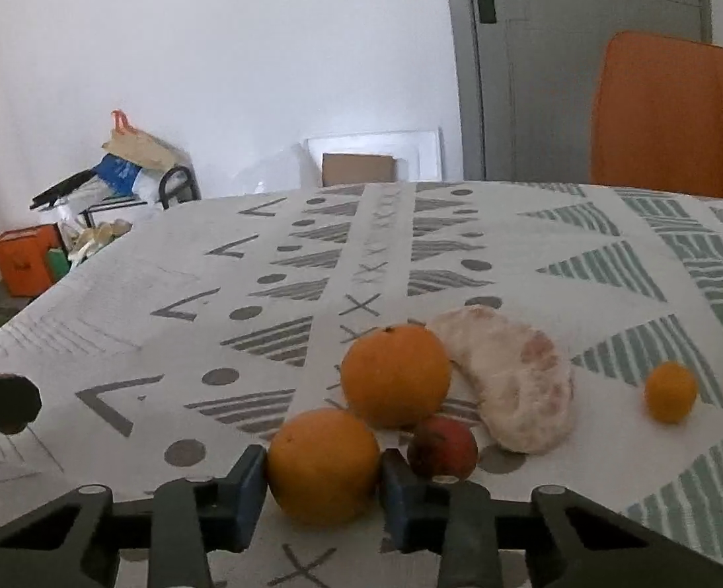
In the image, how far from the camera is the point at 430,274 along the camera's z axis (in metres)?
0.280

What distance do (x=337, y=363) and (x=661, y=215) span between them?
29.8 cm

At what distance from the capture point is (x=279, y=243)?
0.363m

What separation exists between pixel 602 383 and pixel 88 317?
314mm

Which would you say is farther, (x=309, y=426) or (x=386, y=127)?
(x=386, y=127)

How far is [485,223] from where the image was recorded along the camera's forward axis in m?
0.347

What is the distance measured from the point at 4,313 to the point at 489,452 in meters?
2.651

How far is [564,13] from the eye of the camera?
1.281 m

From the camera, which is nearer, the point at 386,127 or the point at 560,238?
the point at 560,238

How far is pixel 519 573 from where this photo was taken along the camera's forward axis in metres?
0.118

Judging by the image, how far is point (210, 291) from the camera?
0.308 m

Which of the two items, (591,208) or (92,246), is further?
(92,246)

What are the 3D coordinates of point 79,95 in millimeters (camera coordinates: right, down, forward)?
(-1169, -875, 1728)

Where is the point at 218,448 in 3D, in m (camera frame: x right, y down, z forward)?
(-0.059, 0.063, 0.190)

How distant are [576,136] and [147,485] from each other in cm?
163.7

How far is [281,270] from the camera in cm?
32.3

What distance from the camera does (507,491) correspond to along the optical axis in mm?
157
